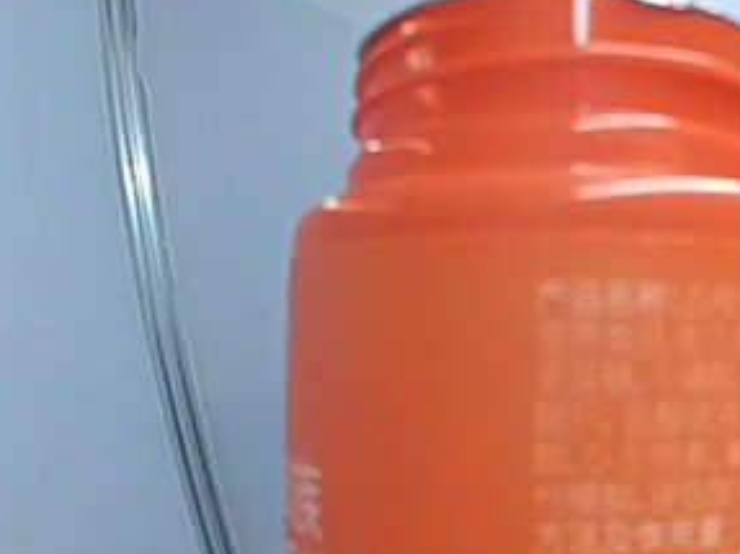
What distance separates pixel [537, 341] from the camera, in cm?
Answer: Depth: 5.6 cm.
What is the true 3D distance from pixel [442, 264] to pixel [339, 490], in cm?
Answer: Close to 1.9 cm.
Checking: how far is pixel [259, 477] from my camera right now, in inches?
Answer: That's 40.0 in.
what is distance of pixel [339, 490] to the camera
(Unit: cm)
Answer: 6.4 cm from the camera.
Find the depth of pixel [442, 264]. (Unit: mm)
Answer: I'd estimate 59 mm.
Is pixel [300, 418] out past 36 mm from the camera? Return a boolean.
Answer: True
